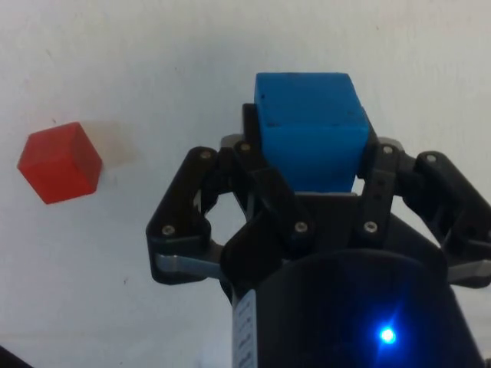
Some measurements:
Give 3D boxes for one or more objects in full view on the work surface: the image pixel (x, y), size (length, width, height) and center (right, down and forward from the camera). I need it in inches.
- red cube: [60, 163]; [2.0, 1.9, 2.0]; [-6.6, -0.9, 17.2] in

